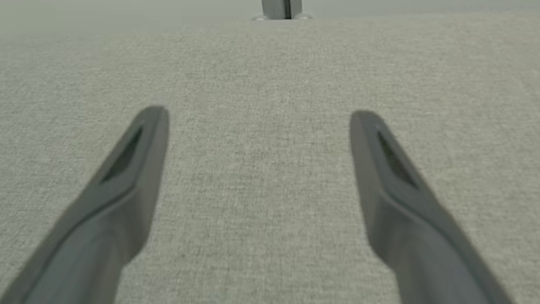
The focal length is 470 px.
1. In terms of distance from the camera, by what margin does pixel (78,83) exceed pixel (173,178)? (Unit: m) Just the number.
0.097
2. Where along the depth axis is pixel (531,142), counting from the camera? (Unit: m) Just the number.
0.252
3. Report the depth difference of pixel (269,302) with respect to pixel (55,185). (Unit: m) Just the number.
-0.063
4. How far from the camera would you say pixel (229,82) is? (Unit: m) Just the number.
0.329
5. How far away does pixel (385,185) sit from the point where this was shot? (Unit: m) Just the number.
0.086
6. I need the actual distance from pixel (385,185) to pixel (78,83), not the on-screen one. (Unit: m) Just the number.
0.319
